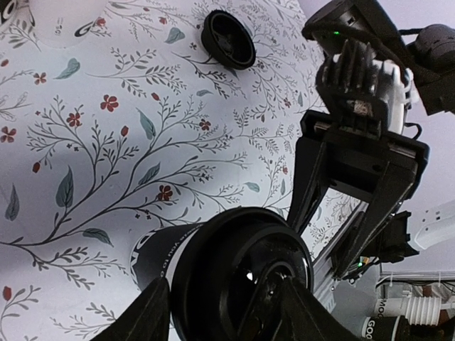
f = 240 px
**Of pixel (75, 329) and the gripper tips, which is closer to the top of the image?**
The gripper tips are closer to the top edge than pixel (75, 329).

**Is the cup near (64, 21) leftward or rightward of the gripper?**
From what I can see, left.

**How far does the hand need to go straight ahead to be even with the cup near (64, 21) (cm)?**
Looks like 10.2 cm.

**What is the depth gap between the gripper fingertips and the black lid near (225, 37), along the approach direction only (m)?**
Approx. 0.281 m.

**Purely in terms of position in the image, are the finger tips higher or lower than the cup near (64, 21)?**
The finger tips are lower in the image.

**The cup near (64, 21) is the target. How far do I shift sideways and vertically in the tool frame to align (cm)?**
You'd move 12.2 cm to the left and 12.9 cm up.

